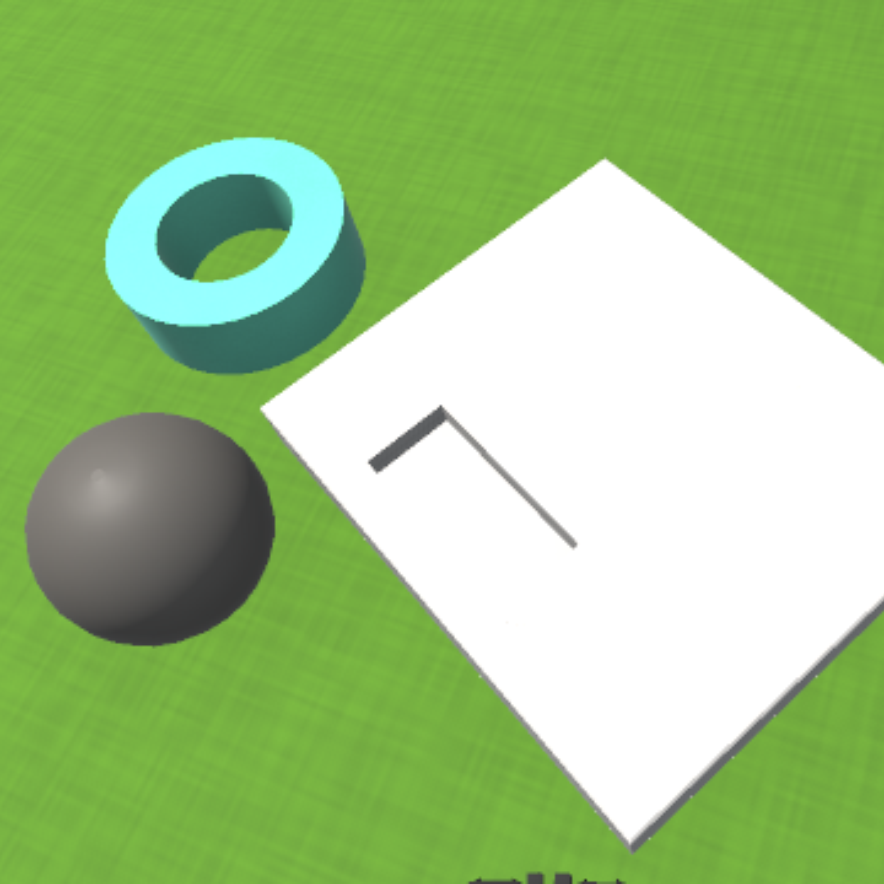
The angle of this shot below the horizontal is 58°.
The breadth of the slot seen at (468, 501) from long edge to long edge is 19 mm.
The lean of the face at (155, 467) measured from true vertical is 66°.
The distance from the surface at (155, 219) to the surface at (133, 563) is 97 mm.
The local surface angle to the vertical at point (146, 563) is 42°.
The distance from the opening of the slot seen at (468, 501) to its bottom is 6 mm.
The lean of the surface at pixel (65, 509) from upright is 69°.
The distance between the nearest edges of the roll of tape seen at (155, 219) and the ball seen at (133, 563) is 27 mm.
